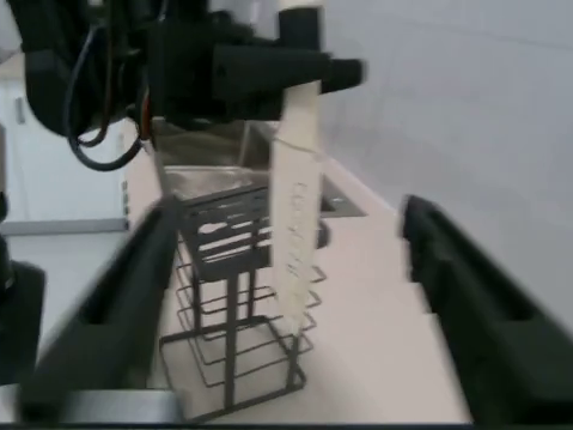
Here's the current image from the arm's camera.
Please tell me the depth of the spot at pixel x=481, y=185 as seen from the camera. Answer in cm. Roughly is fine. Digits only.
72
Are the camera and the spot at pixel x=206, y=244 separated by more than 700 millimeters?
No.
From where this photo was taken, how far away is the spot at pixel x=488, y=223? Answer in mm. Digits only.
707
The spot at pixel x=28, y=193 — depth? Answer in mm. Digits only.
1506
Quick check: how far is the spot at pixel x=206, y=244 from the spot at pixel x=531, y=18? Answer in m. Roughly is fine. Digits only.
0.62
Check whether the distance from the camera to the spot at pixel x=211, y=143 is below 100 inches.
Yes.
